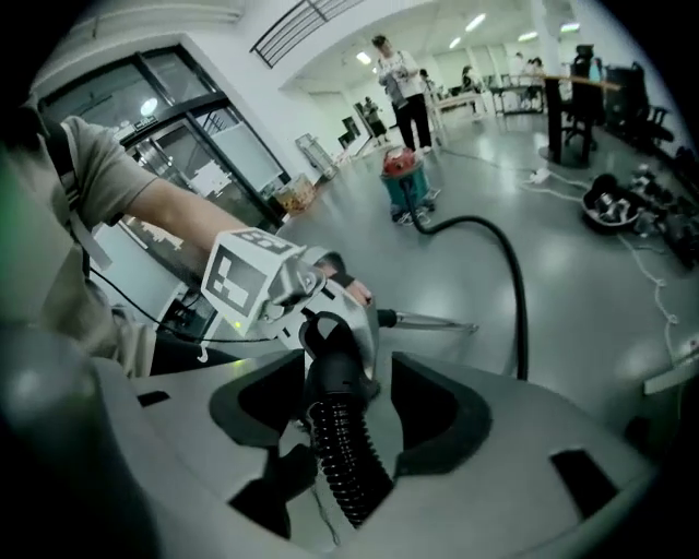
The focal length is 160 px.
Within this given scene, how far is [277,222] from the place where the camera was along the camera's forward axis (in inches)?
110.11

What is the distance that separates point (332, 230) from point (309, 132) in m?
3.28

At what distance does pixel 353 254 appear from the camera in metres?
1.27

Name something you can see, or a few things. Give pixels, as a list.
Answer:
- ribbed hose (344,460)

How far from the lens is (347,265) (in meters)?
1.23

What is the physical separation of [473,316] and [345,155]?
486.6 centimetres

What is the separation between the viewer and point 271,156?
8.837 feet

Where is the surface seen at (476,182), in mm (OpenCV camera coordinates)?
(1071, -742, 1040)

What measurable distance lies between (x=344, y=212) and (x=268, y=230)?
1.57 meters

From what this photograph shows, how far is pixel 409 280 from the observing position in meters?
0.88

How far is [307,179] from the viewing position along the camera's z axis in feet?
9.29

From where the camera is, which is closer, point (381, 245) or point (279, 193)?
point (381, 245)

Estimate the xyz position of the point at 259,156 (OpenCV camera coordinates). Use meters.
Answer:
(-1.612, -2.194, 2.513)

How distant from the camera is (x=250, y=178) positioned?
2.40 metres

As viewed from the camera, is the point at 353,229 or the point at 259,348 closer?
the point at 259,348

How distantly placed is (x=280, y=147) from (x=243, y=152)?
68.7 centimetres

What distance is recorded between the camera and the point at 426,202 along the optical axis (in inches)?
42.55

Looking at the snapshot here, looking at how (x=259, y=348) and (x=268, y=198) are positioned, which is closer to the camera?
(x=259, y=348)
